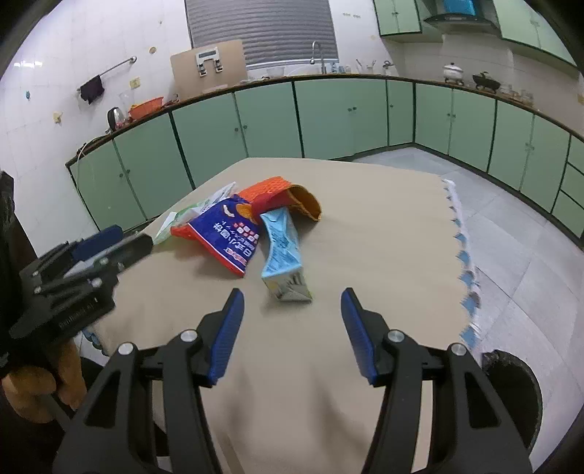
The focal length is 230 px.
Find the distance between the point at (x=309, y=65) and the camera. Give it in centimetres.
approximately 163.6 centimetres
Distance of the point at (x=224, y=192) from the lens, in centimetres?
approximately 33.9 centimetres
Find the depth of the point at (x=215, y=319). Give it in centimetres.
approximately 9.0 centimetres
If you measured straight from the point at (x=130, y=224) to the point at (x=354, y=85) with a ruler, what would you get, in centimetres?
approximately 208.0 centimetres
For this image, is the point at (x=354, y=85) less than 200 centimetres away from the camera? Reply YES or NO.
YES
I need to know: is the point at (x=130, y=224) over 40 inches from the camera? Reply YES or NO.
YES
